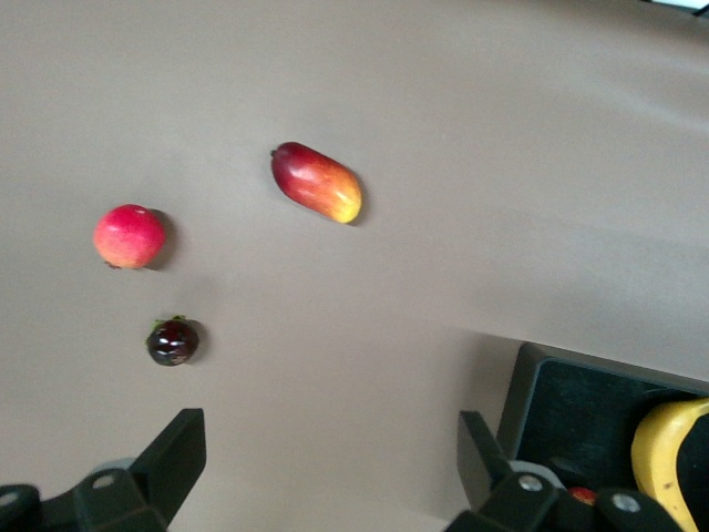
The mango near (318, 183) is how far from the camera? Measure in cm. about 48.6 centimetres
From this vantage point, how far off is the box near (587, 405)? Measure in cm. about 52.0 centimetres
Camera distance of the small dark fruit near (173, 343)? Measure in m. about 0.533 metres
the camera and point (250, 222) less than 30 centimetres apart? nope
